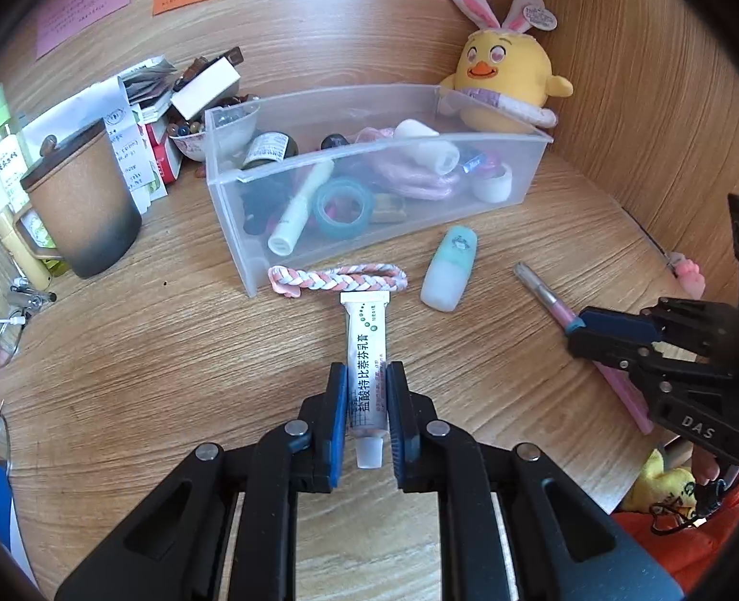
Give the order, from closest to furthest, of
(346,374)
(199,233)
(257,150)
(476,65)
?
(346,374) → (257,150) → (199,233) → (476,65)

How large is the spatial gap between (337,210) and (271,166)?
49 millimetres

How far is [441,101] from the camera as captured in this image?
10.94 inches

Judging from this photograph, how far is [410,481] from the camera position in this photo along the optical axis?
0.214 feet

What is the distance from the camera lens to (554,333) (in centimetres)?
15.7

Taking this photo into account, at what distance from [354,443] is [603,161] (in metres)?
0.46

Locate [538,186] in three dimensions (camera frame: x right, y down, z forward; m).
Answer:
(0.191, -0.128, 0.276)

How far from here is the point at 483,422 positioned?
0.12m

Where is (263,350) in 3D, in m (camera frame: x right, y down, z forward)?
(-0.055, 0.026, 0.146)

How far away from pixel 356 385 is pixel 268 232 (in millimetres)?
87

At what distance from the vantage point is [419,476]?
0.214ft

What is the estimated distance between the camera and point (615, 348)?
0.381 ft

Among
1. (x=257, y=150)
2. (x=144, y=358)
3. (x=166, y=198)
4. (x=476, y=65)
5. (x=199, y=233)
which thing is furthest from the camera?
(x=476, y=65)

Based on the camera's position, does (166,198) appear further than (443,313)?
Yes

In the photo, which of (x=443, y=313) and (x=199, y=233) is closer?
(x=443, y=313)

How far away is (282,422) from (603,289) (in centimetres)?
24.6

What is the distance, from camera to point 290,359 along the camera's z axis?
14.3cm

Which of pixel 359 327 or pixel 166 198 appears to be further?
pixel 166 198

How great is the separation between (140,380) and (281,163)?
0.461 feet

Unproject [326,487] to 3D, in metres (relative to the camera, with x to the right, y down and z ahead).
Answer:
(-0.011, 0.048, 0.065)

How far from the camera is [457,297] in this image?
16.1cm

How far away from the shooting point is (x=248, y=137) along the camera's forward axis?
0.744ft

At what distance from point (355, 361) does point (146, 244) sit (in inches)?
8.35
